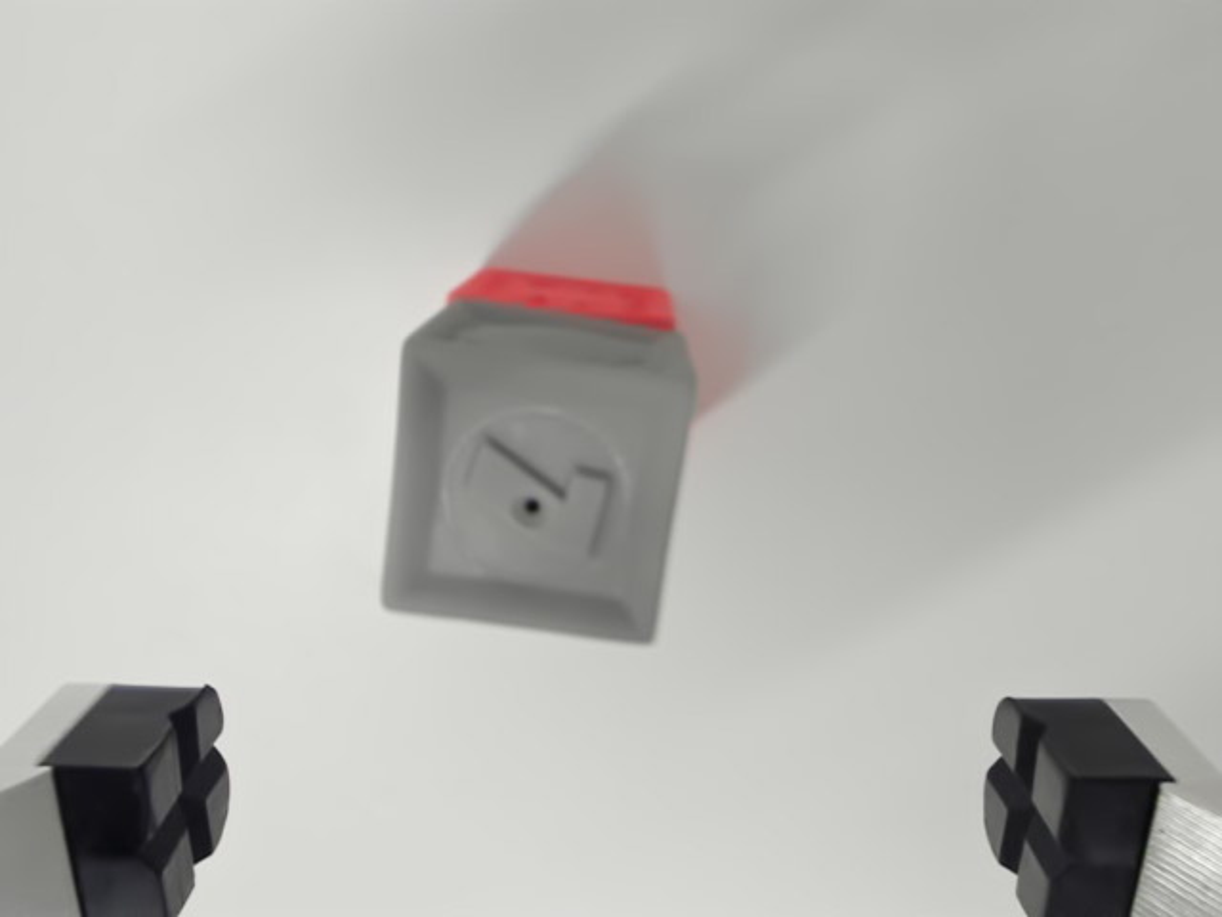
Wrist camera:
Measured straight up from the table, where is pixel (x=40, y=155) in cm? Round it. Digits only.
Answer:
0
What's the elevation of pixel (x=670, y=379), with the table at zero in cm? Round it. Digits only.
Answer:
10
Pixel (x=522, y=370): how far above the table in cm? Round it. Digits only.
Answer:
10
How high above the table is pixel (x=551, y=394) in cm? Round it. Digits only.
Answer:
10
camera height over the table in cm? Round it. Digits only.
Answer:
28
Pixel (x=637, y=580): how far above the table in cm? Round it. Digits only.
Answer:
10
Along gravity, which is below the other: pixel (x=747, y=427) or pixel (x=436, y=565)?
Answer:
pixel (x=747, y=427)
